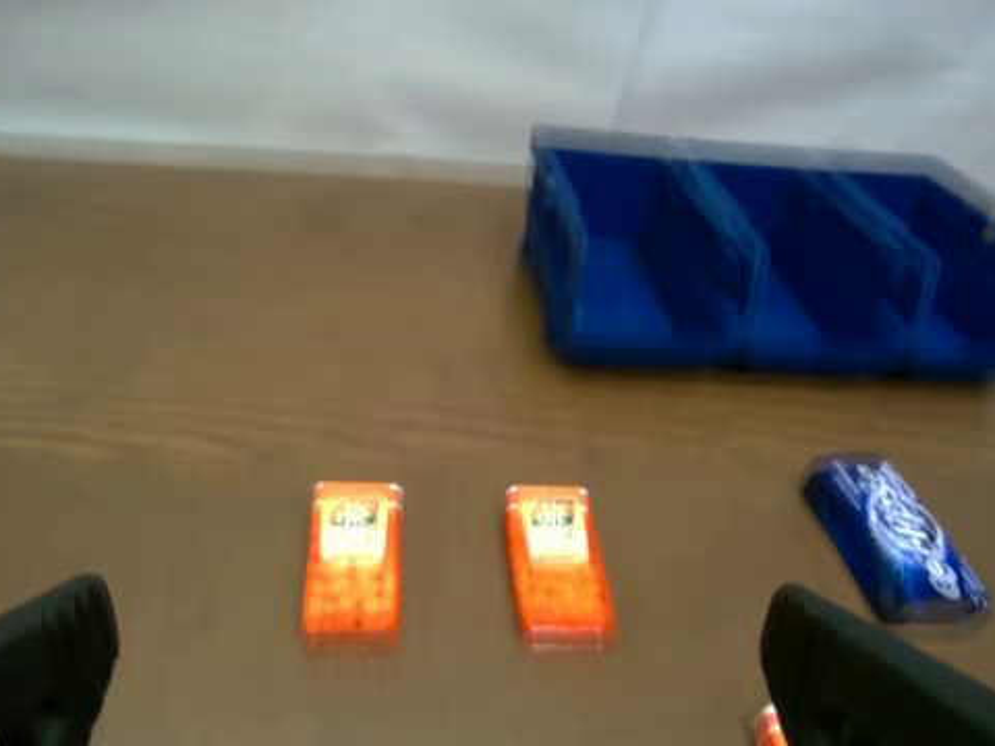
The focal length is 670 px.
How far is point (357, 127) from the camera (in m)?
0.556
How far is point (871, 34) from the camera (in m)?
0.520
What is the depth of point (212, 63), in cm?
52.0
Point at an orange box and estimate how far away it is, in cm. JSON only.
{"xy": [560, 583], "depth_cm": 27.7}
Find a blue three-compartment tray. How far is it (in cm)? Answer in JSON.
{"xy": [726, 255], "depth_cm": 37.0}
